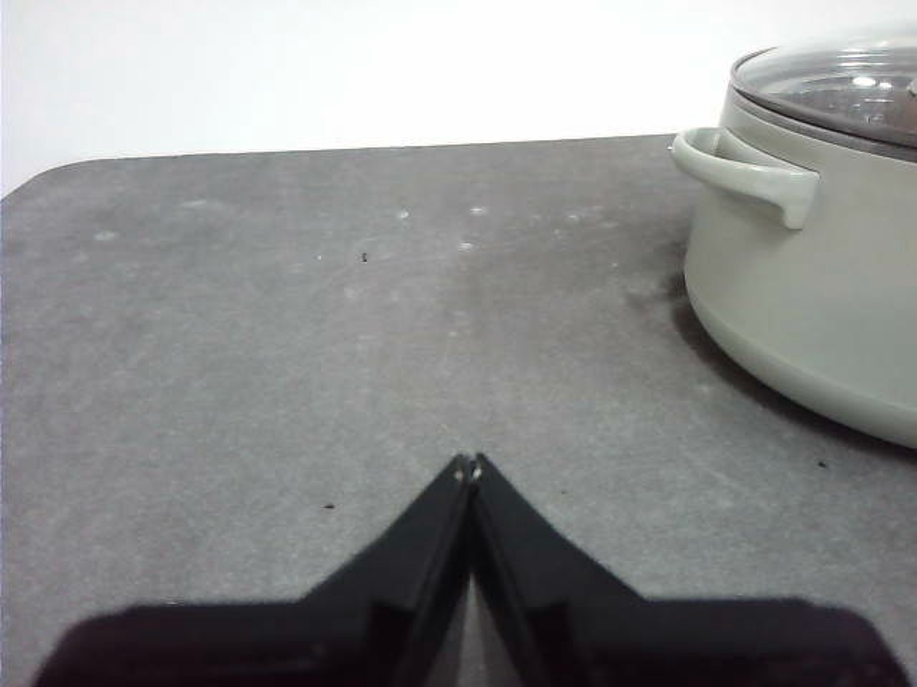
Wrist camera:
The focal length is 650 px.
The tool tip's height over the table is 118 mm.
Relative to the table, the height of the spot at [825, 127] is 136 mm.
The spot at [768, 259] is 78 mm above the table.
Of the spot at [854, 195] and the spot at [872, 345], the spot at [854, 195] is higher.
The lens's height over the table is 210 mm.
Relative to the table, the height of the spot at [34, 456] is 0 mm.
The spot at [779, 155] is 121 mm above the table.
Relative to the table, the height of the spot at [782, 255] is 82 mm.
